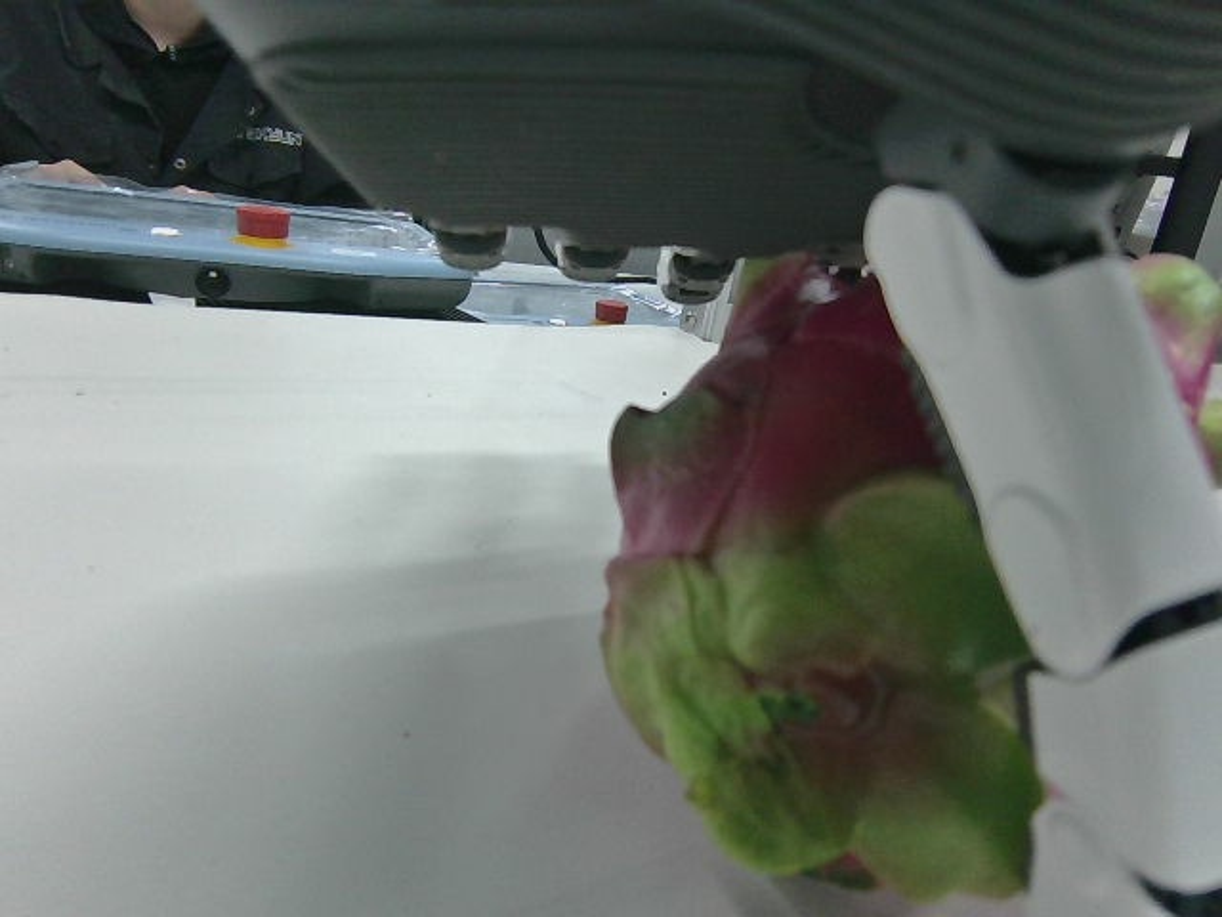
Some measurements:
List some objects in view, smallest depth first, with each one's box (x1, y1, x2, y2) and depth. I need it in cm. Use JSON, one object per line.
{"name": "red emergency stop button", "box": [237, 204, 290, 241], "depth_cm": 49.0}
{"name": "red emergency stop button", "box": [596, 298, 628, 325], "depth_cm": 75.8}

